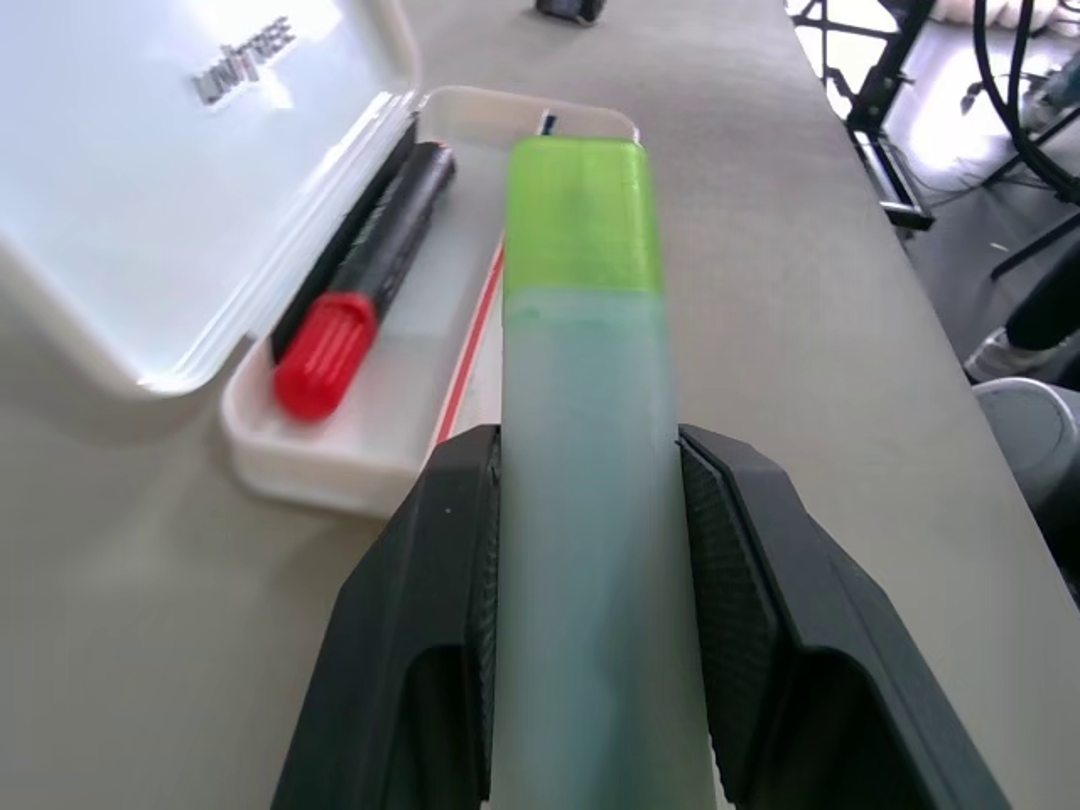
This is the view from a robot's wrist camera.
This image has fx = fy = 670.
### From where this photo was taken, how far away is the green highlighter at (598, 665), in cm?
~7.5 centimetres

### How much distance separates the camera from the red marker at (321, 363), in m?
~0.161 metres

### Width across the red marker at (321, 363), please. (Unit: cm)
~1.6 centimetres

